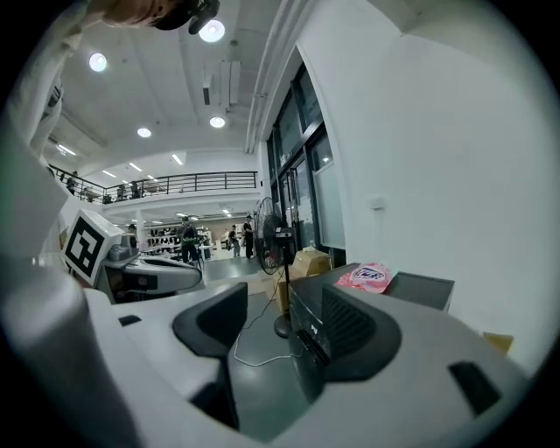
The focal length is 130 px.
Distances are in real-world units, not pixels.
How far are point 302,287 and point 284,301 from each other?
1.10 meters

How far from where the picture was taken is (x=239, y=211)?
5.57m

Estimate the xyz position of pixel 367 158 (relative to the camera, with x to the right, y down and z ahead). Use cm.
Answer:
(65.5, -49.5, 87.2)

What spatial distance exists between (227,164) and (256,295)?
16.009 feet

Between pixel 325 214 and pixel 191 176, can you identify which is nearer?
pixel 325 214

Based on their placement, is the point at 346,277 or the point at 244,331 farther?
the point at 244,331

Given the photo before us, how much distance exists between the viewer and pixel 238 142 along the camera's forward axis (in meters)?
4.77

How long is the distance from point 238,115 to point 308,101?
3.01 metres

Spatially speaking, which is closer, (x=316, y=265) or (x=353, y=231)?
(x=353, y=231)

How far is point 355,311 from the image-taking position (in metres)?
0.06

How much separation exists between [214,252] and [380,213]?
571.5 cm

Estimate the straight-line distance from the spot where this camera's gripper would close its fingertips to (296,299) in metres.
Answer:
0.50

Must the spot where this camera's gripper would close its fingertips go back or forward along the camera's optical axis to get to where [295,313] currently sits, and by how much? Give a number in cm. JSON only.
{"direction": "forward", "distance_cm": 42.6}

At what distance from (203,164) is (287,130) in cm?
363.6

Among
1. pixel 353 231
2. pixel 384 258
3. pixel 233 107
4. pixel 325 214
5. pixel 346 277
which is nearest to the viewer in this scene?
pixel 346 277

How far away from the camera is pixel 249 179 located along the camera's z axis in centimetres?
506.8

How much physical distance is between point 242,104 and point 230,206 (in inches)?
150.55

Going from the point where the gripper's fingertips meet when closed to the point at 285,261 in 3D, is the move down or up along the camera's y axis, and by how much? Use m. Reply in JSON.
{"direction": "down", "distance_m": 0.346}

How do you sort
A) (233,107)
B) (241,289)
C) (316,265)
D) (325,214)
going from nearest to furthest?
(241,289)
(316,265)
(325,214)
(233,107)

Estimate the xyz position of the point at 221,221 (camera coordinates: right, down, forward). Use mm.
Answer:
(-2729, -18, 5506)

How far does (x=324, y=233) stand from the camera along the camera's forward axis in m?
2.14

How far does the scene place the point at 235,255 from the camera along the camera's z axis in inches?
201.91

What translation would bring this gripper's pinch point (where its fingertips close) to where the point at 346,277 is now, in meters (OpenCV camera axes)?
(0.306, 0.215, 0.468)

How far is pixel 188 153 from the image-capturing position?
4423mm

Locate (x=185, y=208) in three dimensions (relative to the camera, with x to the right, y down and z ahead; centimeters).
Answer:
(-404.4, -55.6, 467.2)

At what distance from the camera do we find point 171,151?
13.069ft

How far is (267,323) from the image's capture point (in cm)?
134.4
